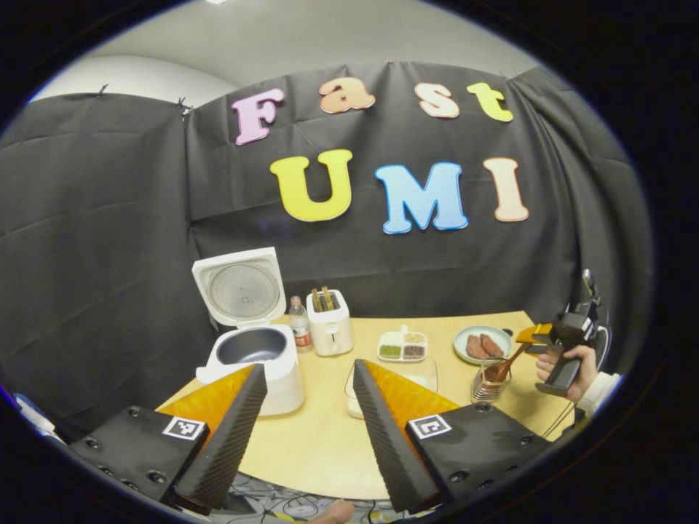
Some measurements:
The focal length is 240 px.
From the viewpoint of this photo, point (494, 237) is 87.8 centimeters away.
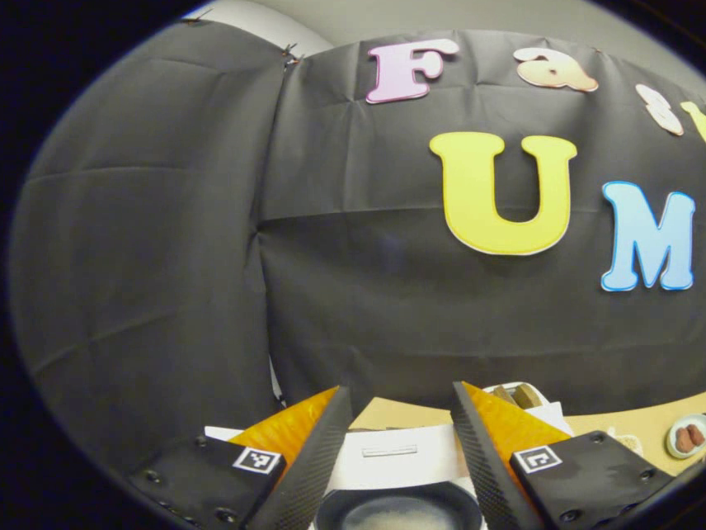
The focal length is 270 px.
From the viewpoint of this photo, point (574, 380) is 45.6 centimeters away.
